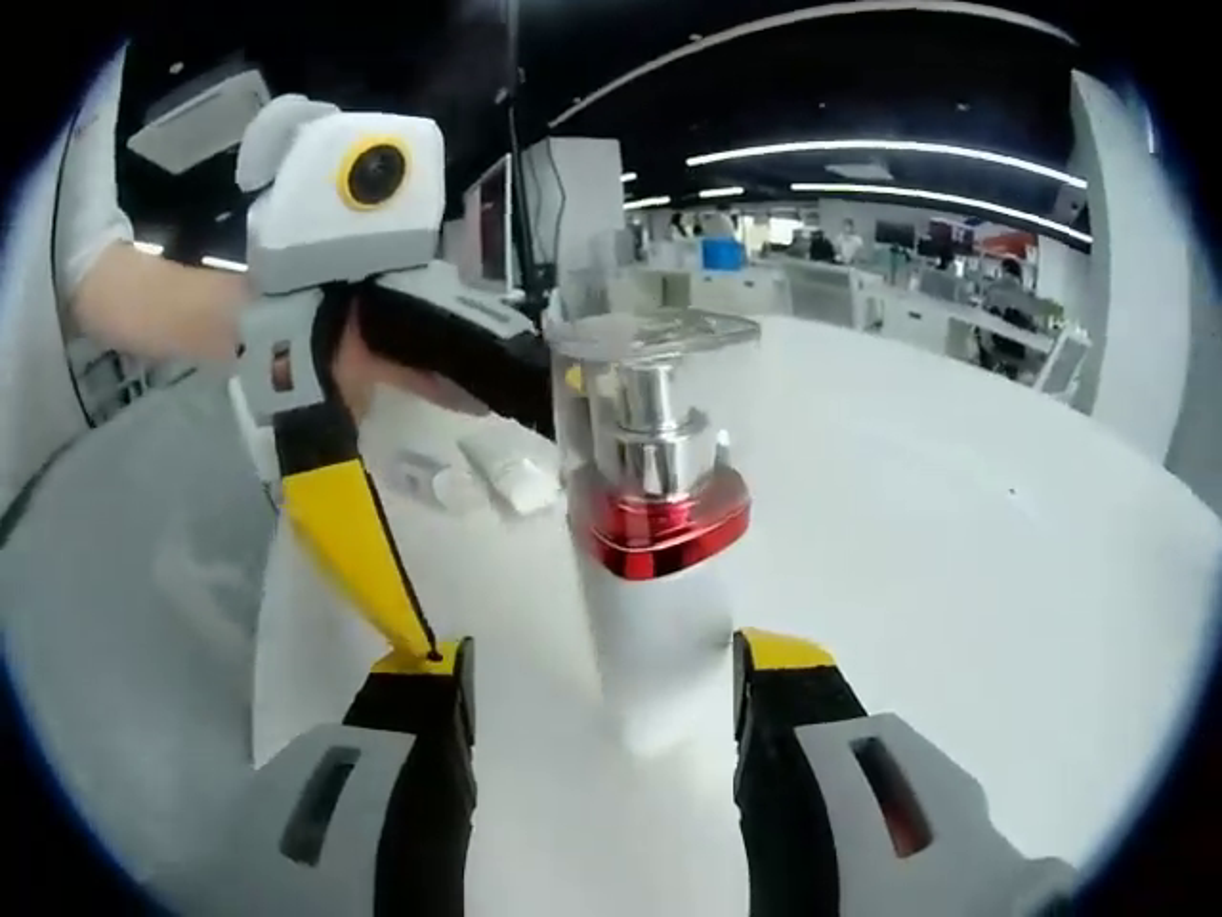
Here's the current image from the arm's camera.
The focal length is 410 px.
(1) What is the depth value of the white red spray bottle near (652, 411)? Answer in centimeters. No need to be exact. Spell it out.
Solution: Eight centimetres.
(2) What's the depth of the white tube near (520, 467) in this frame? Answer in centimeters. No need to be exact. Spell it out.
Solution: Thirty-two centimetres.
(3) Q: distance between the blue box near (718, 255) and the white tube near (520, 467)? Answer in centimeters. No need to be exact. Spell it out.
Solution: Two hundred ninety-nine centimetres.
